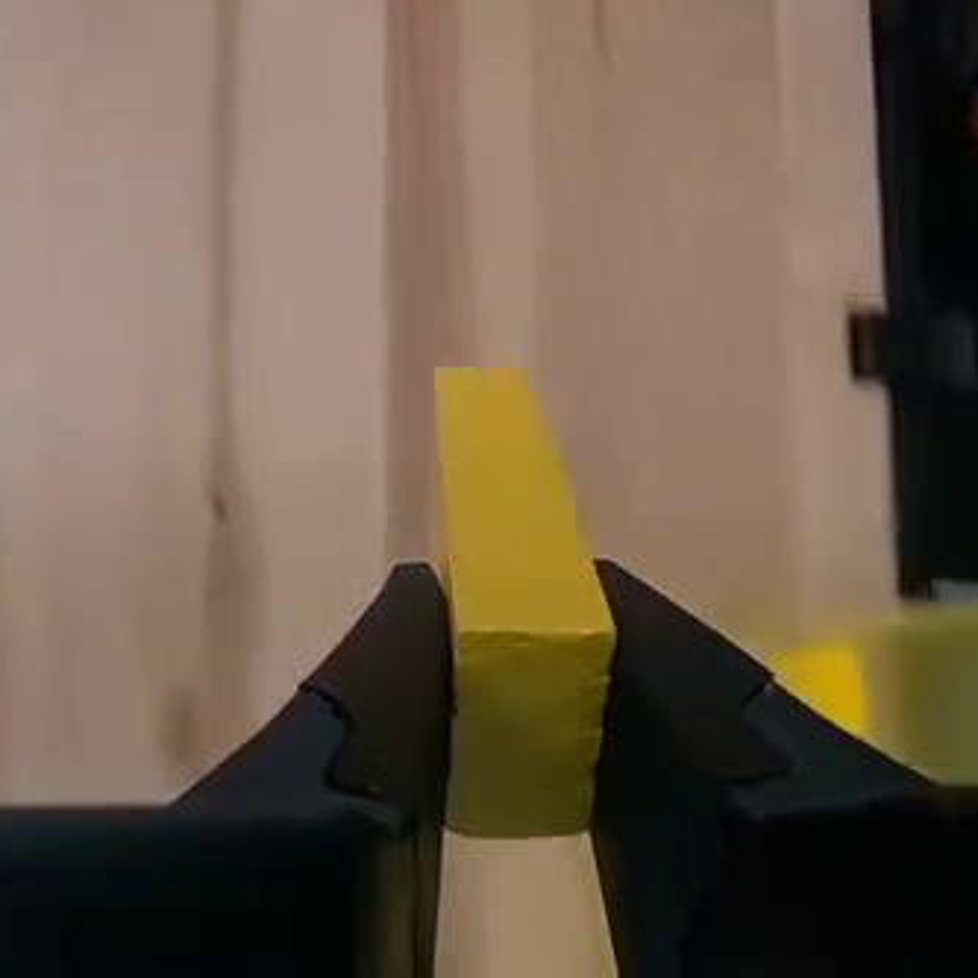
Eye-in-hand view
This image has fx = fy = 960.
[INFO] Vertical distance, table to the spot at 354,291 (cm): 0
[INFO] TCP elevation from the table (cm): 13
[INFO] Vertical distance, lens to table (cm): 23
